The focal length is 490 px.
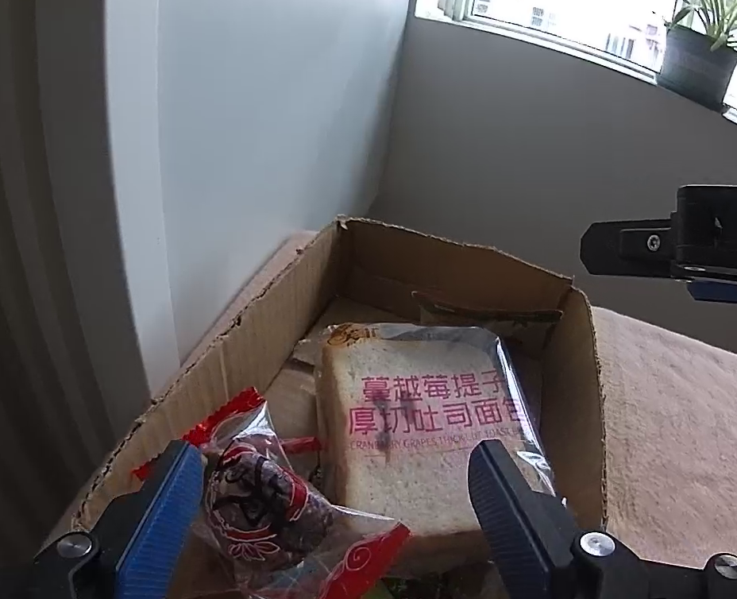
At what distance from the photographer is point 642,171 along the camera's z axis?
70.3 centimetres

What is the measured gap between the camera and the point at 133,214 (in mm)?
190

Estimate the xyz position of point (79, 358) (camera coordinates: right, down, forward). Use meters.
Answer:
(-0.165, 0.033, 0.243)

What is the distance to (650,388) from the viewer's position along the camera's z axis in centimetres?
31.3

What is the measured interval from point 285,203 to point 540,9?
1296 mm

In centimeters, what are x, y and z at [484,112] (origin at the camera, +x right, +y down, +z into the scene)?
(18.9, -30.0, 73.1)

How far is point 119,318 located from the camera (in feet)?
0.693

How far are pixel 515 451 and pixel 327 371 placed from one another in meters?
0.088

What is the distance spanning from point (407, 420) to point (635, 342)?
0.864 feet

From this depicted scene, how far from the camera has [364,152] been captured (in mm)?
644

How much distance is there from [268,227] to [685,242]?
320 millimetres

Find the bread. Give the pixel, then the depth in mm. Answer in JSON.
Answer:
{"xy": [409, 428], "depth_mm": 188}

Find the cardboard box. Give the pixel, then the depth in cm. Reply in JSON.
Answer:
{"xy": [580, 349], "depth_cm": 25.6}

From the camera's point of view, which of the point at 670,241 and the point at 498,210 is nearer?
the point at 670,241

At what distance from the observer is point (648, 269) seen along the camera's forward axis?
0.138 m

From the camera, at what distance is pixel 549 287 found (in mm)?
297

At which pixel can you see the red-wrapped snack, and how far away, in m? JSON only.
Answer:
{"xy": [266, 508], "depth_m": 0.131}

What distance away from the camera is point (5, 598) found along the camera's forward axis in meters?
0.054

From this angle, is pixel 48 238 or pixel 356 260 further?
pixel 356 260

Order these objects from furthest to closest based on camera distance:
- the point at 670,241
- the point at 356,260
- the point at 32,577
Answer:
the point at 356,260 → the point at 670,241 → the point at 32,577
